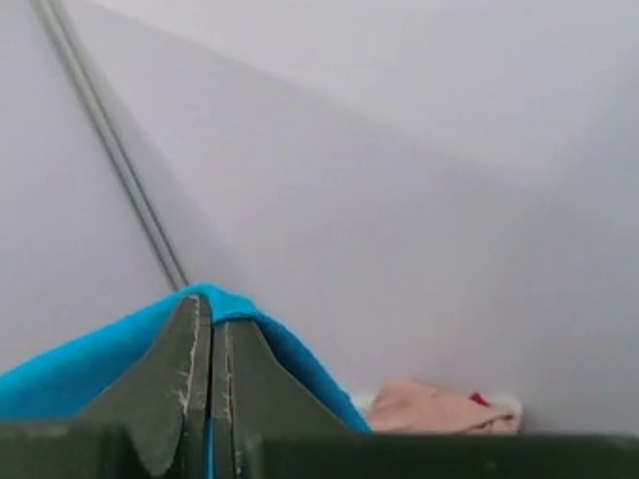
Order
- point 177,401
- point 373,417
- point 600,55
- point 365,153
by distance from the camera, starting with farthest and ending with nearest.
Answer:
1. point 373,417
2. point 365,153
3. point 600,55
4. point 177,401

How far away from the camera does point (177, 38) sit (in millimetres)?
1049

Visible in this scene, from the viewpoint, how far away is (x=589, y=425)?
99.8 cm

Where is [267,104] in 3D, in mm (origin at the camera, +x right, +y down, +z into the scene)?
(-73, -188, 1015)

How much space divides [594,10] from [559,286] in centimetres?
32.8

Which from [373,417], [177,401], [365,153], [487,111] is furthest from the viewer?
[373,417]

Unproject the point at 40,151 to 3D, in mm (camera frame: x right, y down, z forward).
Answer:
(-436, -138, 1106)

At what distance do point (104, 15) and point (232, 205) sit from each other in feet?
1.167

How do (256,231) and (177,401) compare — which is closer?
(177,401)

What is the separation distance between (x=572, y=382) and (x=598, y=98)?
373 mm

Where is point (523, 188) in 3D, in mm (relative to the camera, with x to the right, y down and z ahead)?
(236, -60, 894)

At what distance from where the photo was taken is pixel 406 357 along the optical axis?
3.609 ft

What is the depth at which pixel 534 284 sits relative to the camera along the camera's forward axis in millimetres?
943

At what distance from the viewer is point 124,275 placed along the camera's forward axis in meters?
1.196

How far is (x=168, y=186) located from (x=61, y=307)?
0.841 feet

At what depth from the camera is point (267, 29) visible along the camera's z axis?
966mm

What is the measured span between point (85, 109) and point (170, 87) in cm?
18.9

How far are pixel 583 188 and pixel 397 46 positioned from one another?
0.267m

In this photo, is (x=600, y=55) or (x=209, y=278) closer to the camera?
(x=600, y=55)

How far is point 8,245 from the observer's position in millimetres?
1041

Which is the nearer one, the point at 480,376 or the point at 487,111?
the point at 487,111

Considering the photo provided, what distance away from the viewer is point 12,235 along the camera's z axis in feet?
3.435

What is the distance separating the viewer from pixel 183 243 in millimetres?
1222
